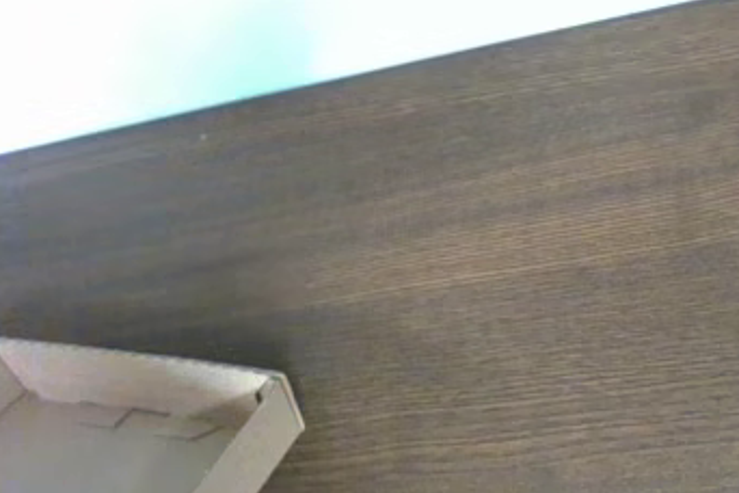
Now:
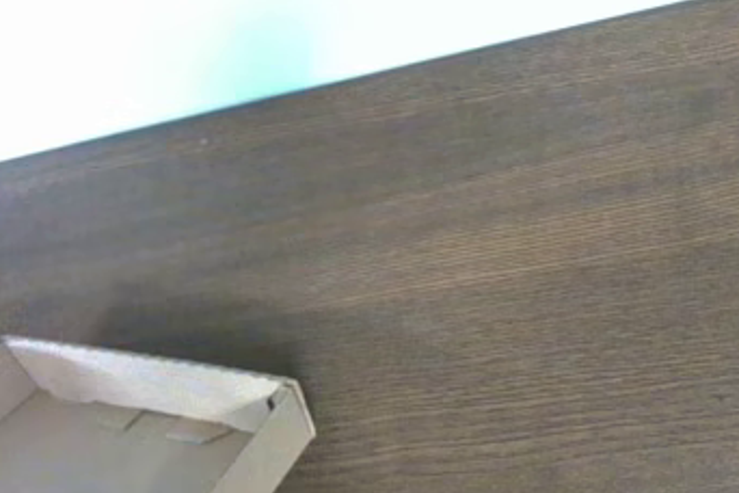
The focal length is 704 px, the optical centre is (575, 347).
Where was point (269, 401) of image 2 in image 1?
[257, 395]
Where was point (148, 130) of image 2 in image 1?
[146, 125]
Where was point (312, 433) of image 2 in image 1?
[301, 428]
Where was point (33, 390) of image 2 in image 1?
[21, 391]
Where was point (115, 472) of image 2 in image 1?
[110, 468]
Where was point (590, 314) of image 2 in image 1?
[589, 314]
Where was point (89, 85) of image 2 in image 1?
[87, 79]
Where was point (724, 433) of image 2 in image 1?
[722, 434]
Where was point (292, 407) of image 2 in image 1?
[281, 401]
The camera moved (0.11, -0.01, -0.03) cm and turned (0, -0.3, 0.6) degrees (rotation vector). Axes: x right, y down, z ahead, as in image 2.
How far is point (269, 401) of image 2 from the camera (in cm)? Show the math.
Match in image 1: (257, 395)
Lens distortion: small
Without the rotation = (257, 395) rotated by (0, 0.3, -0.6) degrees = (262, 398)
Shift in x = 262 - 269 = -7 px, too small to triangulate
Depth: about 37.8 cm
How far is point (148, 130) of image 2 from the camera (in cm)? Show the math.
Match in image 1: (146, 125)
Lens distortion: small
Without the rotation = (146, 125) rotated by (0, 0.3, -0.6) degrees = (149, 130)
Shift in x = 149 - 148 = 1 px, too small to triangulate
Depth: about 47.4 cm
